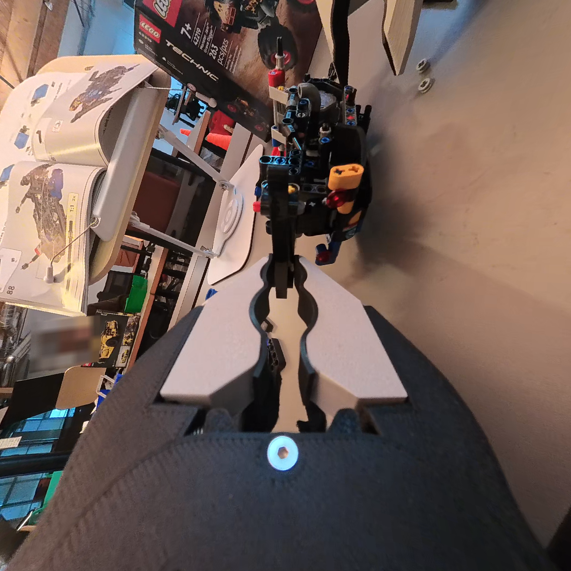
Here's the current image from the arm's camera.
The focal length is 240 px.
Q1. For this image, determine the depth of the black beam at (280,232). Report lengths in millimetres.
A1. 117 millimetres

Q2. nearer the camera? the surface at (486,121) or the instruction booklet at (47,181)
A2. the surface at (486,121)

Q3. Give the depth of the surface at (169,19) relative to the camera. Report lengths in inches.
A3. 9.7 inches

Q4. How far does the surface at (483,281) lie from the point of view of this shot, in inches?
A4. 4.6 inches

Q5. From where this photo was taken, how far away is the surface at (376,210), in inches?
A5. 7.1 inches

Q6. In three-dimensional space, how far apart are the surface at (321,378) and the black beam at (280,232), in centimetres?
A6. 7.2 centimetres

